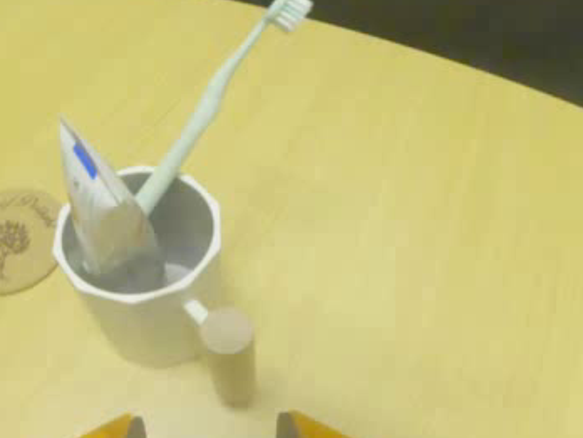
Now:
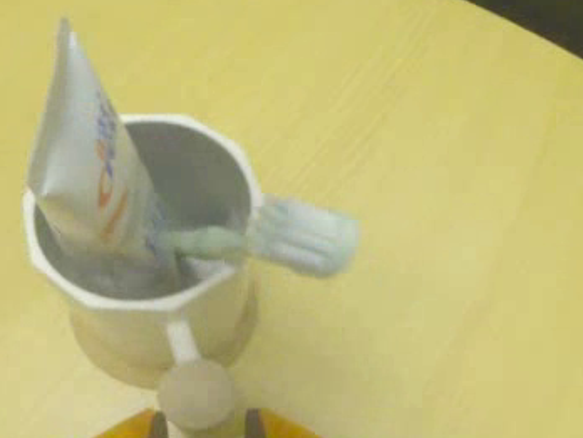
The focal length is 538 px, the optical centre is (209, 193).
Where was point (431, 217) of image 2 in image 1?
[212, 153]
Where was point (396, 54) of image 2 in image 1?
[197, 52]
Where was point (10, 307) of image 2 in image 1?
out of view
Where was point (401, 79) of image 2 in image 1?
[198, 68]
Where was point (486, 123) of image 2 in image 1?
[267, 87]
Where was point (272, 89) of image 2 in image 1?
[100, 88]
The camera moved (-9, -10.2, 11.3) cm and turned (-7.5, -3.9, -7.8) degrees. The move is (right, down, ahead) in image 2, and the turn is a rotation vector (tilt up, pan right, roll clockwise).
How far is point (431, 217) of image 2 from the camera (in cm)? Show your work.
In image 1: (212, 153)
Lens distortion: too large to triangulate
Depth by eye ≈ 29.4 cm
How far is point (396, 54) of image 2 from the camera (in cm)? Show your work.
In image 1: (197, 52)
Lens distortion: too large to triangulate
Depth by eye ≈ 37.0 cm
